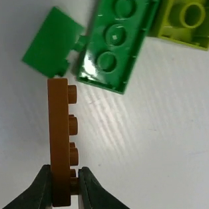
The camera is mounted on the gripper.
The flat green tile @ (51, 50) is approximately 0.02 metres in width.
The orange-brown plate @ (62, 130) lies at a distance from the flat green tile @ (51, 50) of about 0.04 metres.
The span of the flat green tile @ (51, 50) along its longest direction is 0.03 metres.
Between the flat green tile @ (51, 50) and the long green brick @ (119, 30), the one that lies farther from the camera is the long green brick.
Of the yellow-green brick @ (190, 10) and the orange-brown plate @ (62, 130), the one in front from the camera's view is the orange-brown plate.
